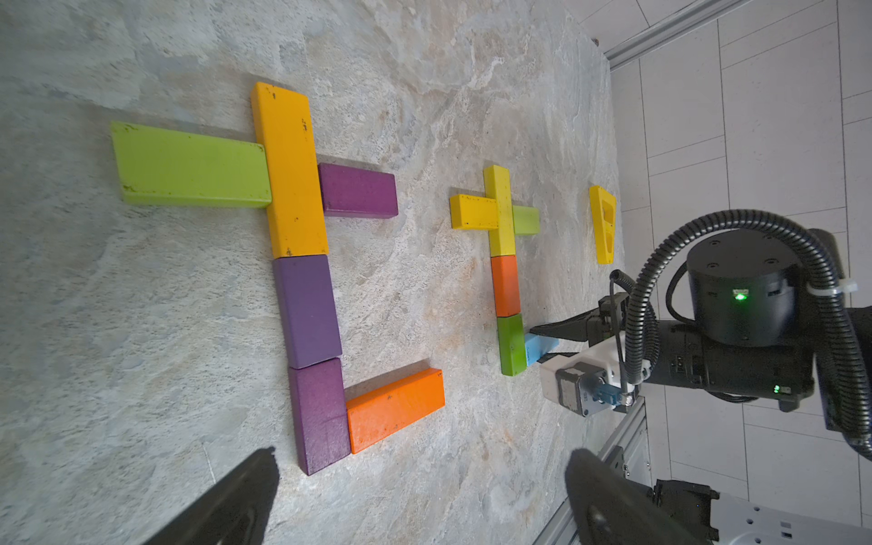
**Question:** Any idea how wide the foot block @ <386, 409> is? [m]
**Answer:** 0.033

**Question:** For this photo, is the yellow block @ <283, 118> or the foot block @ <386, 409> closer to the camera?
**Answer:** yellow block

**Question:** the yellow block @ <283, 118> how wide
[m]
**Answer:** 0.027

